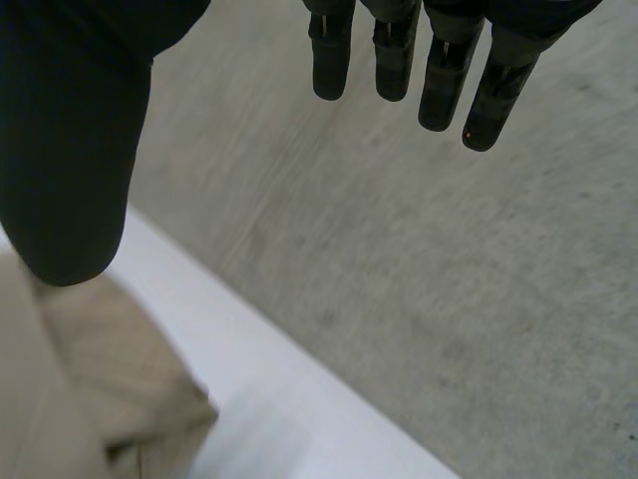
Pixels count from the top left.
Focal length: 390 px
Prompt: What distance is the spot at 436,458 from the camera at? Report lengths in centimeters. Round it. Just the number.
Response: 62

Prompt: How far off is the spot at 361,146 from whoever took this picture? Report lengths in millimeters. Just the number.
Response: 625

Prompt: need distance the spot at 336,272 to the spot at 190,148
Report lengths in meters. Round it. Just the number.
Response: 0.35

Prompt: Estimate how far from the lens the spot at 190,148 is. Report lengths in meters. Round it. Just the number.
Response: 0.72

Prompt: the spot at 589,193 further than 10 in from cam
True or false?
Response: true

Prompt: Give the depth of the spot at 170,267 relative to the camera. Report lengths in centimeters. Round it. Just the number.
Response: 67

